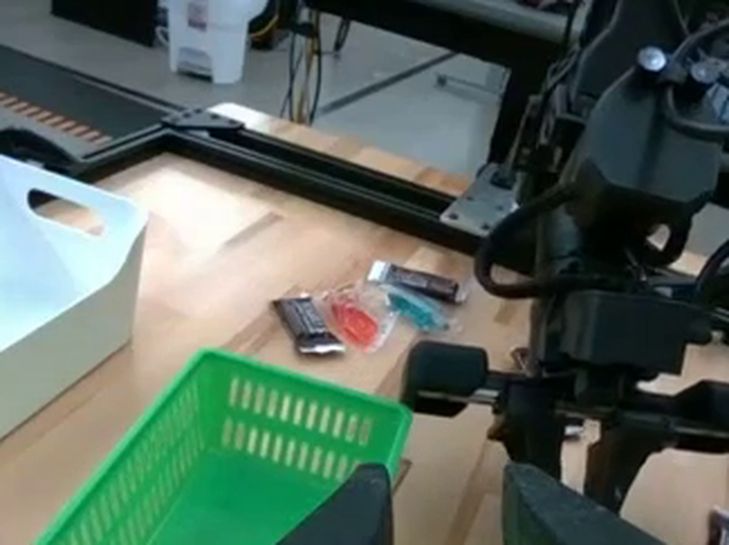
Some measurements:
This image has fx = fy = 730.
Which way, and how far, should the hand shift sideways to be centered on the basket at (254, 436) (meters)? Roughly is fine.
It's 0.08m left.
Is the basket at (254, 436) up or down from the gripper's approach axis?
Go down.
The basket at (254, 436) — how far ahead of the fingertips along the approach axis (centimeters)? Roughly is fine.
Around 25cm to go.
